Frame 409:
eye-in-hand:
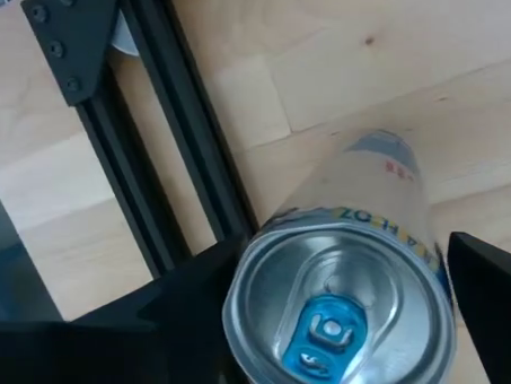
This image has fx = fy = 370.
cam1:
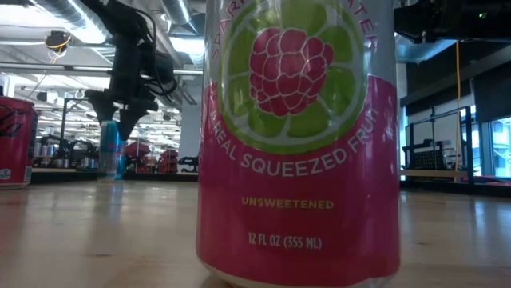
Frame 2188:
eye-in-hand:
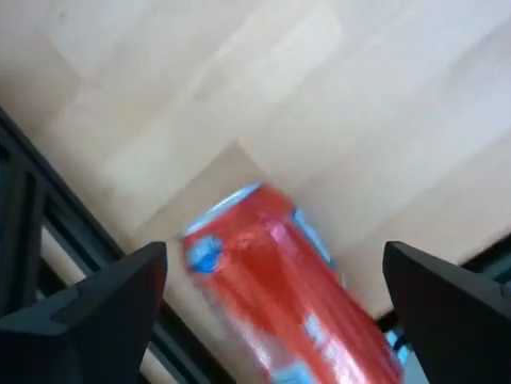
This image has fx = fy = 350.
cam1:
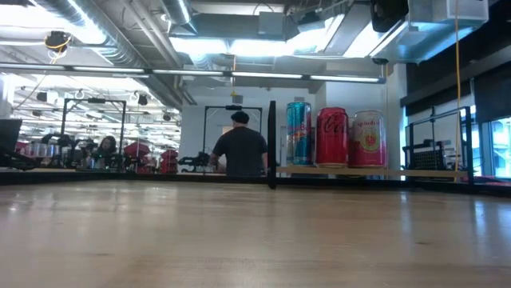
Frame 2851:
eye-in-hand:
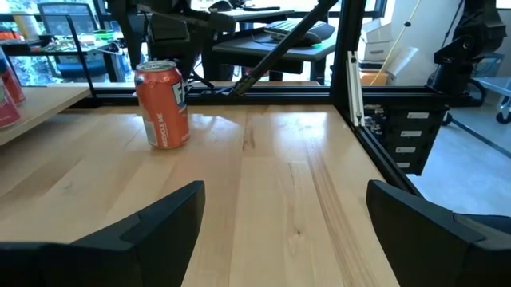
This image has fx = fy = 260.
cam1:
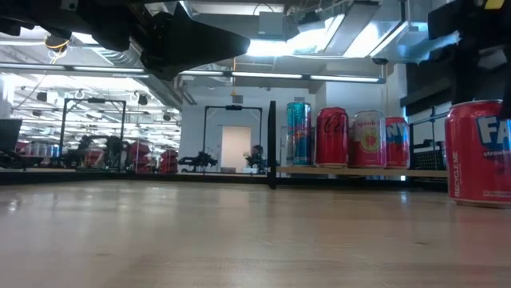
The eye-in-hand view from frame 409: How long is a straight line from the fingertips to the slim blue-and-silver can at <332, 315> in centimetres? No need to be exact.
2 cm
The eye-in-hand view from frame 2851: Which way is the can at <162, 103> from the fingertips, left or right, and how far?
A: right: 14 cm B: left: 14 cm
B: left: 14 cm
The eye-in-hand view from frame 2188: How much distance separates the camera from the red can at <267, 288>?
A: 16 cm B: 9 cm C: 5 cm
A: 16 cm
